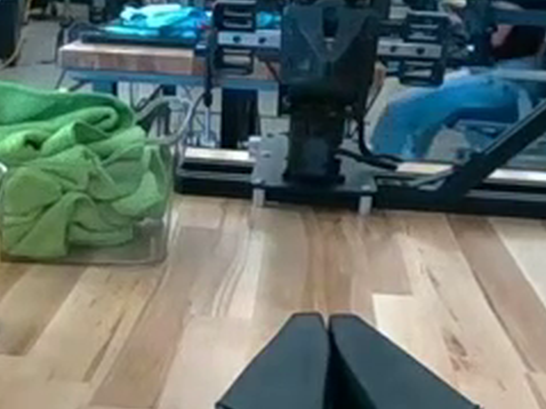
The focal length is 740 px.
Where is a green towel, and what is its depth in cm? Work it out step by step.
Pixel: (90, 183)
Endpoints: (48, 257), (69, 94)
Size in pixels = sqrt((69 - 48)**2 + (257 - 94)**2) = 164 px
True size ~ 13.4 cm
Depth = focal length * true size / size in pixels = 740 * 13.4 / 164 = 60.5 cm
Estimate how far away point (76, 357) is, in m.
0.46
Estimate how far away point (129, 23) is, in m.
2.14
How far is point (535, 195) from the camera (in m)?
0.78
